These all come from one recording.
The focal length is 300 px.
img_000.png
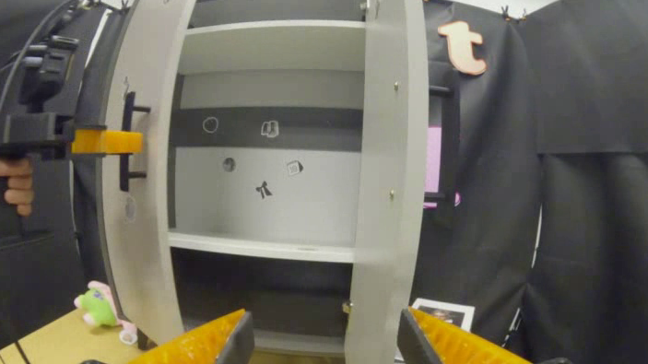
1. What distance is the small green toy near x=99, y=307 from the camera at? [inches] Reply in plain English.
Looking through the camera, the small green toy near x=99, y=307 is about 22.5 inches away.
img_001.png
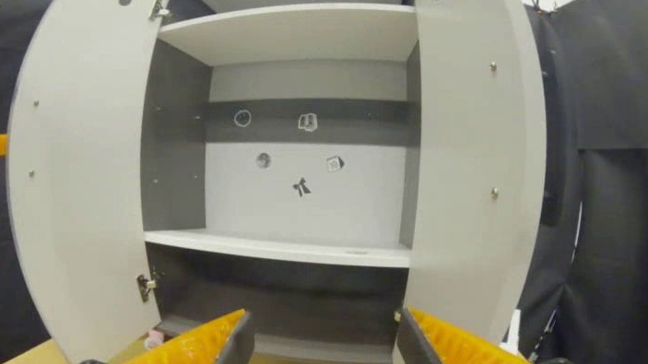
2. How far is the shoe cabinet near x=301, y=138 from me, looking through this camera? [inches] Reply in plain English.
The depth of the shoe cabinet near x=301, y=138 is 26.7 inches.
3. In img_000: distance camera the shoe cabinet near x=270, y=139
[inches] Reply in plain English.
Looking through the camera, the shoe cabinet near x=270, y=139 is about 28.2 inches away.
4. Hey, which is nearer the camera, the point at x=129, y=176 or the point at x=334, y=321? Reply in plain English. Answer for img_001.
In the depth comparison of the point at x=129, y=176 and the point at x=334, y=321, the closer one is the point at x=129, y=176.
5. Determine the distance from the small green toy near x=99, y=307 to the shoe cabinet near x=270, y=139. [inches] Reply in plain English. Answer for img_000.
Measured in 3D, the distance from the small green toy near x=99, y=307 to the shoe cabinet near x=270, y=139 is 28.4 inches.
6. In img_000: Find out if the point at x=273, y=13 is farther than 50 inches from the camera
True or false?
False
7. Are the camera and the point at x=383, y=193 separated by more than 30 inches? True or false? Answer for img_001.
False
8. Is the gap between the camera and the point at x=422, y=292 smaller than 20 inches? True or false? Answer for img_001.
True
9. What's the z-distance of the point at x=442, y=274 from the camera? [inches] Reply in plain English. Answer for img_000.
The camera is separated from the point at x=442, y=274 by 38.4 inches.
